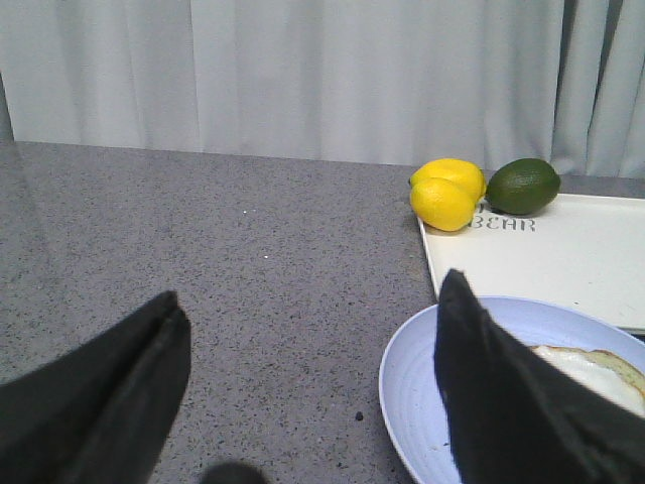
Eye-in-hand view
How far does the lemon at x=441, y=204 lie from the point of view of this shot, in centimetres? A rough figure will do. 54 centimetres
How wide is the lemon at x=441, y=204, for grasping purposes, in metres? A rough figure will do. 0.07 metres
